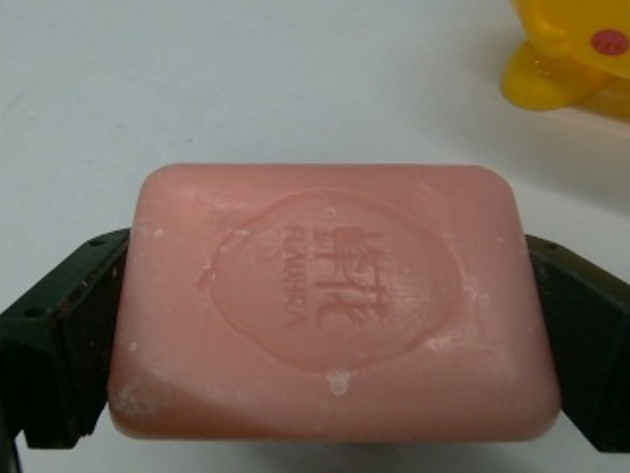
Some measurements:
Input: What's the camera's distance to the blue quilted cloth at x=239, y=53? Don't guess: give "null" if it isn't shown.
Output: null
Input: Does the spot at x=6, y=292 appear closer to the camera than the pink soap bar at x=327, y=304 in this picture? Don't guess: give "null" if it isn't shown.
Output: no
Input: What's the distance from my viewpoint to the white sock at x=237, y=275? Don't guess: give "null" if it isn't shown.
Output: null
